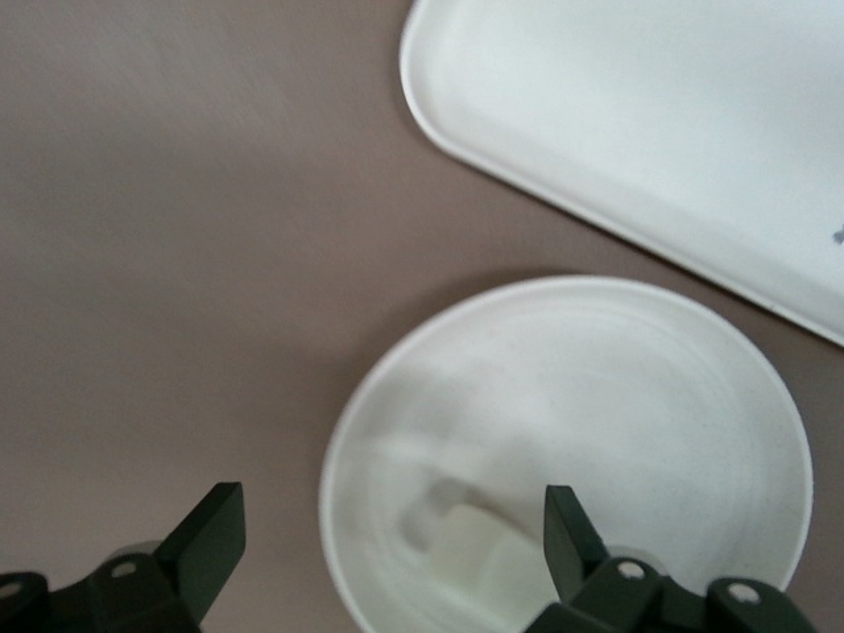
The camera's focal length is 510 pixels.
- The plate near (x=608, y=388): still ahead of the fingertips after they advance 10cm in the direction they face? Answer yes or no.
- No
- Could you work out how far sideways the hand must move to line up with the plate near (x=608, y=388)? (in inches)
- Right 3in
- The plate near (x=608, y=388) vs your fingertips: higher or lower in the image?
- Higher
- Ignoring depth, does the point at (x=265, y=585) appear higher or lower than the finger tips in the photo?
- Lower
